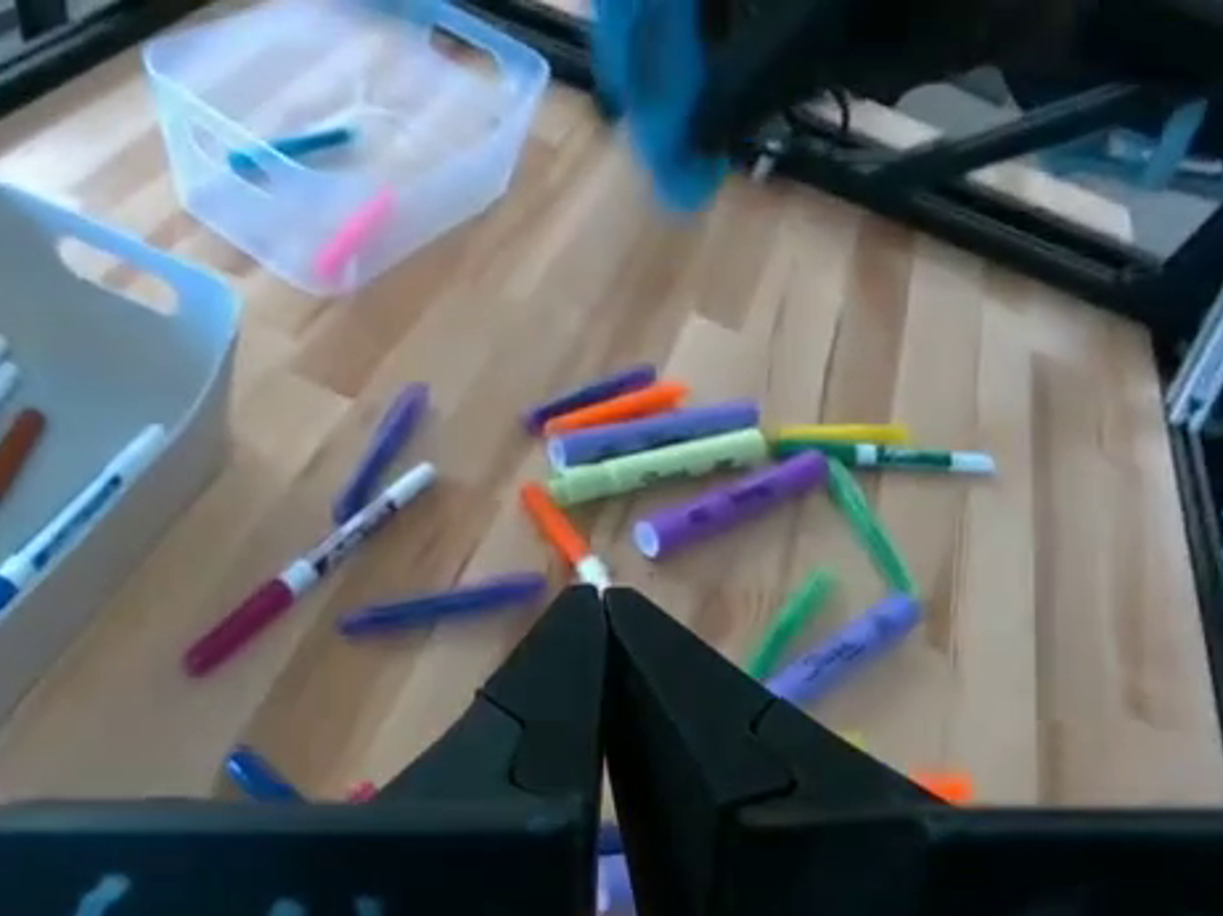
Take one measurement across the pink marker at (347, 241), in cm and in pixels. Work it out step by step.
Actual span: about 5.7 cm
Edge pixels: (319, 275), (389, 192)
Apparent span = sqrt((389 - 319)^2 + (275 - 192)^2) = 109 px
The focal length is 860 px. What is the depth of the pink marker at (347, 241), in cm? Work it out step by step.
Distance from the camera = focal length * actual span / apparent span = 860 * 5.7 / 109 = 45.0 cm
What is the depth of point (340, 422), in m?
0.41
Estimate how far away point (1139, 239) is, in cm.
66.9
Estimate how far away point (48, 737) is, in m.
0.29
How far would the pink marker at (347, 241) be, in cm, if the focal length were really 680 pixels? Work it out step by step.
Distance from the camera = focal length * actual span / apparent span = 680 * 5.7 / 109 = 35.6 cm
